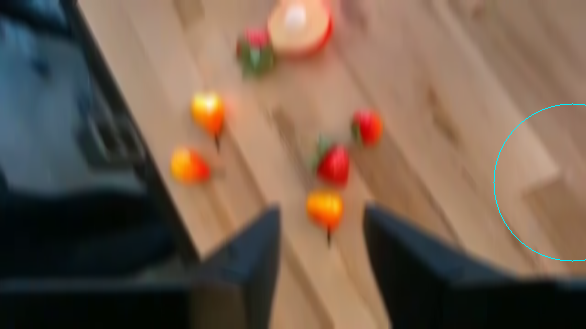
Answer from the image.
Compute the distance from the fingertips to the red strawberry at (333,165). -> 131 mm
